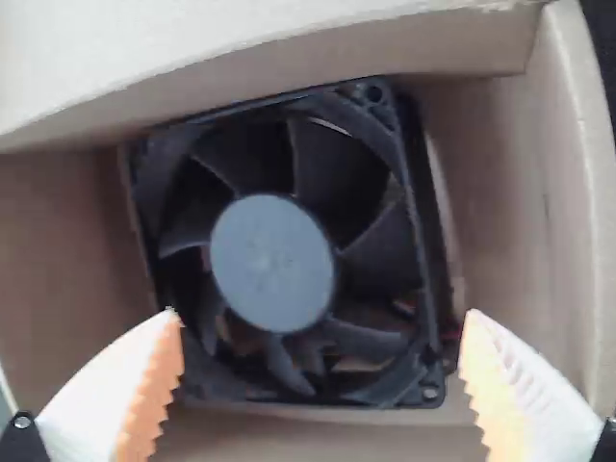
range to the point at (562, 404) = 0.10m
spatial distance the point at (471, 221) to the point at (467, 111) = 0.04m
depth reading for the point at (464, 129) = 0.16m
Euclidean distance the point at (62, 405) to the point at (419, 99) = 0.14m
